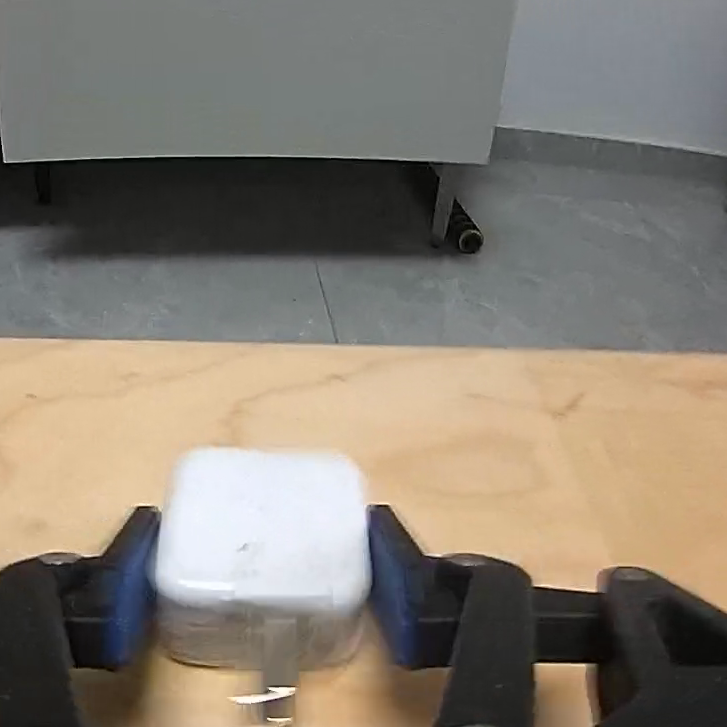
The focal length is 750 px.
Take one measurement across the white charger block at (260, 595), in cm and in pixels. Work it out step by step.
True size ≈ 5.0 cm
Endpoints: (255, 701), (268, 451)
Size in the image = √((268 − 255)² + (701 − 451)²) = 250 px
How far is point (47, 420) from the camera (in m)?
0.198
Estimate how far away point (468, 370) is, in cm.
22.3
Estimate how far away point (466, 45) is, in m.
0.794
